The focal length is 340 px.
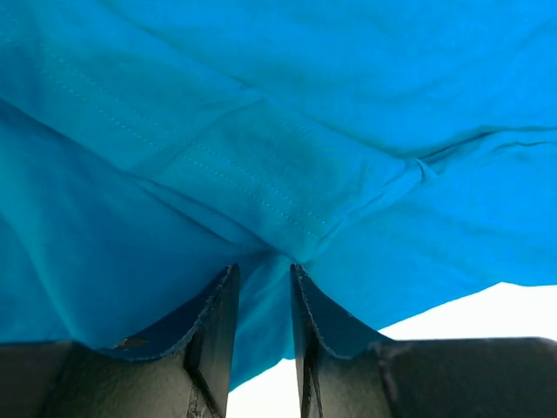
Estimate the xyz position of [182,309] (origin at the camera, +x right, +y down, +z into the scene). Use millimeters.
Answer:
(-28, 27, 94)

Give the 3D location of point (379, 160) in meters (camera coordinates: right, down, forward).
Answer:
(0.047, -0.025, 0.168)

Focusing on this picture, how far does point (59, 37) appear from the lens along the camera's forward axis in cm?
11.1

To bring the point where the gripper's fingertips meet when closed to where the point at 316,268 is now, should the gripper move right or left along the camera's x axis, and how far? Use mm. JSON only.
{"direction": "right", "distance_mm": 25}

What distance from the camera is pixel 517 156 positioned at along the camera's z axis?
0.21 metres

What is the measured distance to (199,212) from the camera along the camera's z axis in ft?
0.49

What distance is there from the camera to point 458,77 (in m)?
0.18

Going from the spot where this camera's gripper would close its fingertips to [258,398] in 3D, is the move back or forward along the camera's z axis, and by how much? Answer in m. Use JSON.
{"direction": "forward", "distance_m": 0.041}

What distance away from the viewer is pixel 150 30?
0.12 m

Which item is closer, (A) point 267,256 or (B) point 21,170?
(B) point 21,170

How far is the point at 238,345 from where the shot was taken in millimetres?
165

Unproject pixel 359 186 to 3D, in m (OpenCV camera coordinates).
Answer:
(0.037, -0.012, 0.165)

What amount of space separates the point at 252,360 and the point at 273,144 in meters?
0.11

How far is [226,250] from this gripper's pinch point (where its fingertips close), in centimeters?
2.2

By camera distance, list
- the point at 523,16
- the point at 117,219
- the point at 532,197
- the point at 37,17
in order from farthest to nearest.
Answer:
1. the point at 532,197
2. the point at 523,16
3. the point at 117,219
4. the point at 37,17

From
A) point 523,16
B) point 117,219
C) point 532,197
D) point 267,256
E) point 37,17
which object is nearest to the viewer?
point 37,17

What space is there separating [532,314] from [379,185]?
0.697ft

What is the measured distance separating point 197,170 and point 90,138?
0.132 feet

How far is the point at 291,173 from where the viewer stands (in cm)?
15.5

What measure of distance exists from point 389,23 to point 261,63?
0.07m

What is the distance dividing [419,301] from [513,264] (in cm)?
8.5

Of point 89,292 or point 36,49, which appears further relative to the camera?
point 89,292

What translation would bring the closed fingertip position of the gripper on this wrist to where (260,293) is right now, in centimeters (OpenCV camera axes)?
(-0.3, 1.5, 1.6)

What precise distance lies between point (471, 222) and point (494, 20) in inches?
4.50

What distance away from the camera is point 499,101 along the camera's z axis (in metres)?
0.20

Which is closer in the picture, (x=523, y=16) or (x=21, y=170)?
(x=21, y=170)

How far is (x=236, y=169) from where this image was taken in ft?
0.48
